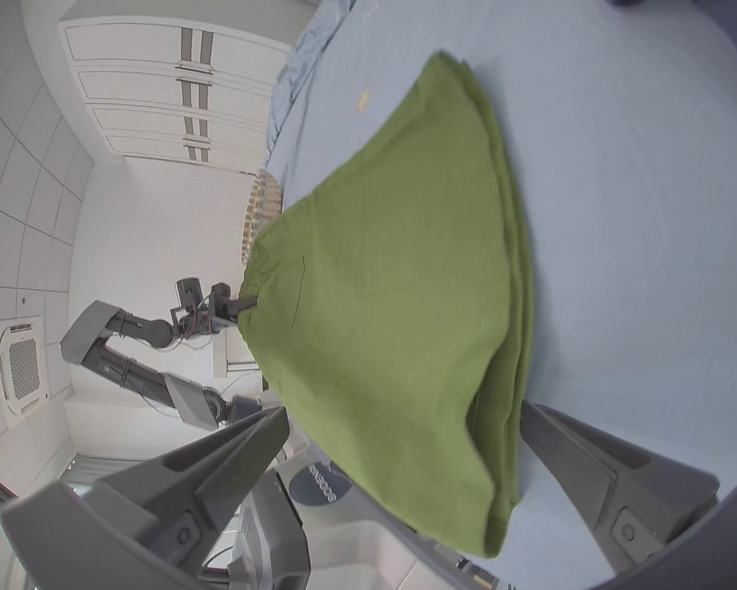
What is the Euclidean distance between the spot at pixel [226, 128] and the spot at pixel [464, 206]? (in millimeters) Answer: I'd say 2267 mm.
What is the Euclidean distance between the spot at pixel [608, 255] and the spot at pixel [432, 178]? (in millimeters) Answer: I'd say 105 mm.
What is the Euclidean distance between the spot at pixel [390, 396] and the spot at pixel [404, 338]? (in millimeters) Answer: I'd say 41 mm.
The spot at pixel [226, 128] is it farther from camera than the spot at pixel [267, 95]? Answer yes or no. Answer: Yes
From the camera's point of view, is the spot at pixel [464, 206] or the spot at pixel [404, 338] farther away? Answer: It's the spot at pixel [404, 338].
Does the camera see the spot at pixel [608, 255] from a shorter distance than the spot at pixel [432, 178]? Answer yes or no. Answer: Yes
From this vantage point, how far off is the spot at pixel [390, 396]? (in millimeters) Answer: Close to 156 mm.
